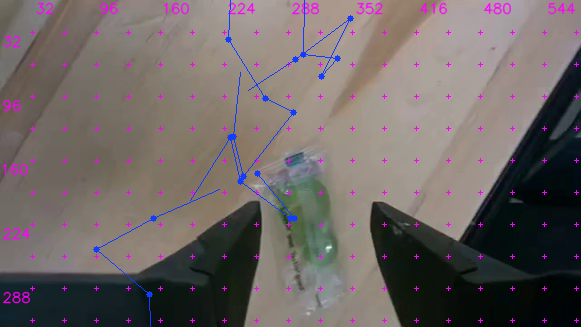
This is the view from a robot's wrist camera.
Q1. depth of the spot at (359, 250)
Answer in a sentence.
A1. The spot at (359, 250) sits 16.6 cm from the camera.

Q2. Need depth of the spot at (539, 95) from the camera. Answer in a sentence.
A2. The picture puts the spot at (539, 95) at a depth of 19.3 cm.

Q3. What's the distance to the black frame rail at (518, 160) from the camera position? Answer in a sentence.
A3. As far as I can tell, the black frame rail at (518, 160) is 19.1 cm from the camera.

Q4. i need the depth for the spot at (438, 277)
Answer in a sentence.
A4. The camera depth at the spot at (438, 277) is 6.7 cm.

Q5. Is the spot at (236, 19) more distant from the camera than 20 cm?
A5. No

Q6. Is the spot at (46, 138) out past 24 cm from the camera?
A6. No

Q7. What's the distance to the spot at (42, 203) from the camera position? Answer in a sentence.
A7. The spot at (42, 203) sits 10.7 cm from the camera.

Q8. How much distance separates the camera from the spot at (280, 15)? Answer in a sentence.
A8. The z-distance from the camera to the spot at (280, 15) is 12.3 cm.

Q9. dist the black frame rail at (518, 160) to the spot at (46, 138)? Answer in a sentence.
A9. In the real scene, the black frame rail at (518, 160) and the spot at (46, 138) are separated by 25.2 cm, point to point.

